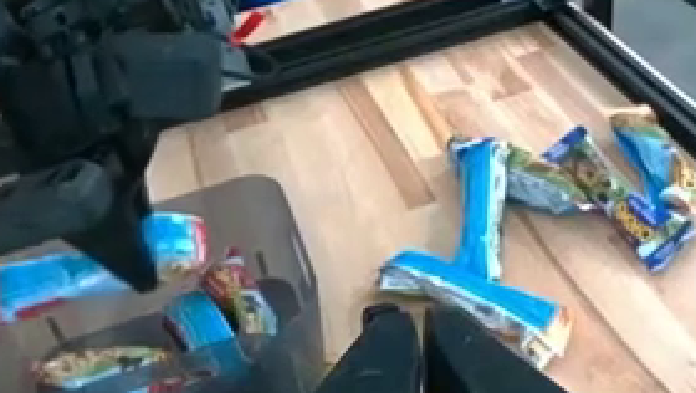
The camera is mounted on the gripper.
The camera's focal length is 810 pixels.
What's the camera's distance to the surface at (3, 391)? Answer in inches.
Roughly 18.1 in.
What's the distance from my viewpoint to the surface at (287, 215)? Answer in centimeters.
Roughly 51.1 cm.
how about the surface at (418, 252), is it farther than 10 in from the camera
Yes.
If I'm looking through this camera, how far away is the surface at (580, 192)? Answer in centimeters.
Roughly 54.4 cm.
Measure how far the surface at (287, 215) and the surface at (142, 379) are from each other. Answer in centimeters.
Roughly 14.8 cm.
